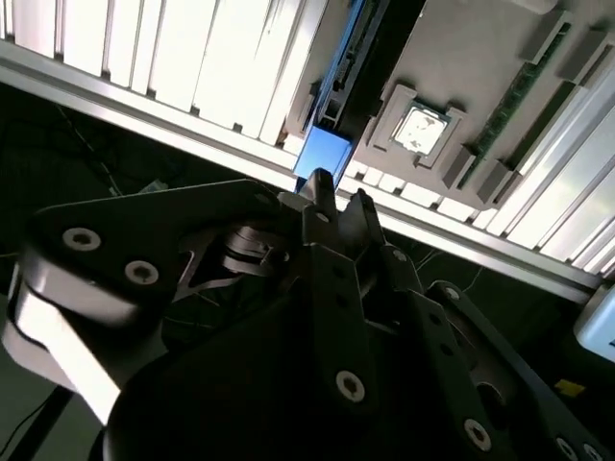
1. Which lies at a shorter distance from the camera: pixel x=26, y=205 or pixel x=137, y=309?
pixel x=137, y=309
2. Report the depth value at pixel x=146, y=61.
31.5 centimetres
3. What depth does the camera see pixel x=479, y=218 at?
37.0 centimetres
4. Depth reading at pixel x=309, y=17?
29.1 centimetres
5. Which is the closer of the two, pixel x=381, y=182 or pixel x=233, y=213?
pixel x=233, y=213
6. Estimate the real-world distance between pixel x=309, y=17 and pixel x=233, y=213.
24.7 centimetres
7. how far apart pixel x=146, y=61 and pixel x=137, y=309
30.9 centimetres
